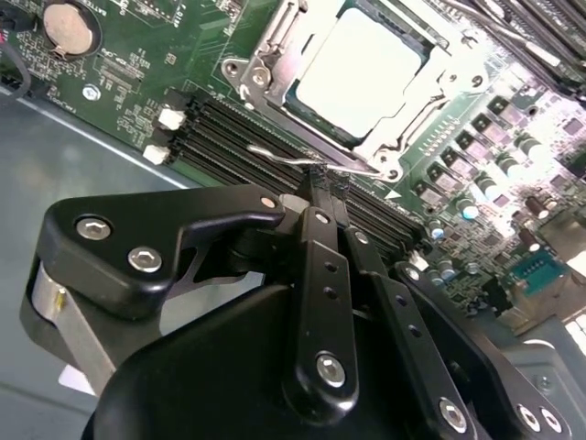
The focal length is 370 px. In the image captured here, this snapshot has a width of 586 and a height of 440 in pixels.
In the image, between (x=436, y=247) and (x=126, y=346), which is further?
(x=436, y=247)

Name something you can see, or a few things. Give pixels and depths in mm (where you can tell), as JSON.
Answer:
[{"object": "cpu cover", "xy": [400, 148], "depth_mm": 174}, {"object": "thin wire locking lever", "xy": [277, 159]}]

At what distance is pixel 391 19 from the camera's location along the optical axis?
0.145 meters

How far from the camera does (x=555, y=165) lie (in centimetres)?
18.0

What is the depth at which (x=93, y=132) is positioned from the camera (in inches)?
7.07

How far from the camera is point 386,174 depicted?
187mm

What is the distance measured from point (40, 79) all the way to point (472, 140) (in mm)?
205

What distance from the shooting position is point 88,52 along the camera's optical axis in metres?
0.158

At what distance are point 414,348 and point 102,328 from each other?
62mm

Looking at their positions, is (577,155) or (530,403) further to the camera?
(577,155)

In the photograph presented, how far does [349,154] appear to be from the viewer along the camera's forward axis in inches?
7.07

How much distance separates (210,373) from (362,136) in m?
0.134

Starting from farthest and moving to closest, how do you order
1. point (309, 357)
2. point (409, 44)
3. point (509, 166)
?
point (509, 166)
point (409, 44)
point (309, 357)

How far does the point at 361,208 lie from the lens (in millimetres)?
199

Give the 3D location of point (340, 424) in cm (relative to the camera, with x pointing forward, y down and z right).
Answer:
(6.2, 3.5, 0.8)

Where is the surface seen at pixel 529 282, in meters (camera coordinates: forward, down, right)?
(0.213, 0.038, 0.141)

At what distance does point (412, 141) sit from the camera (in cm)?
17.2
